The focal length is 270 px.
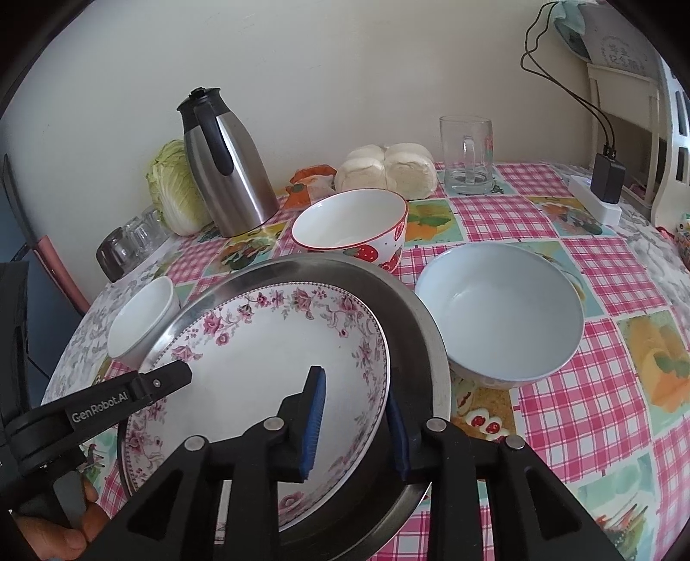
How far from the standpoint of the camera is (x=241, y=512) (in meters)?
0.043

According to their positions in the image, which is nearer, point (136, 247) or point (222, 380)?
point (222, 380)

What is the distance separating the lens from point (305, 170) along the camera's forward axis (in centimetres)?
44.6

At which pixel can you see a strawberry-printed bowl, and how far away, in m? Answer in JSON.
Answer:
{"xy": [349, 225], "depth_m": 0.276}

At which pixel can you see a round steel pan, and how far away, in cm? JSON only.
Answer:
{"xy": [423, 327], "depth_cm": 13.1}

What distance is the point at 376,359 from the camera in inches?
5.25

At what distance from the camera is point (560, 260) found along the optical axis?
0.701 ft

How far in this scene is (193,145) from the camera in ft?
1.035

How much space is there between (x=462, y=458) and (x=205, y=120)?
1.378 feet

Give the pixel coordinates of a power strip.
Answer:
[597,202]

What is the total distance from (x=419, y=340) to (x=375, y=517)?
0.279 feet

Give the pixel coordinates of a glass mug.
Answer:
(467, 156)

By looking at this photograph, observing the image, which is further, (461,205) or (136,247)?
(136,247)

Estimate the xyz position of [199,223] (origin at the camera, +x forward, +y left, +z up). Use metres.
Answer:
(0.476, 0.316, 0.171)

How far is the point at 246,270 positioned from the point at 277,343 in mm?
75

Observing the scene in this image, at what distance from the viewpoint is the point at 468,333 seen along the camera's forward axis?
0.533 feet

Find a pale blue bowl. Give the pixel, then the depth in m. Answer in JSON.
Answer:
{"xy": [495, 311], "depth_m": 0.167}

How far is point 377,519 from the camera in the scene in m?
0.074

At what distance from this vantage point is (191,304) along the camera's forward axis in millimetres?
211

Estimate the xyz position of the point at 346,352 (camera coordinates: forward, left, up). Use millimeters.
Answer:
(158, 2, -29)

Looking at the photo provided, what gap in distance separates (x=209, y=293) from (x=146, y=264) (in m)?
0.429

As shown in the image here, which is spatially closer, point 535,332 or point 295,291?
point 535,332
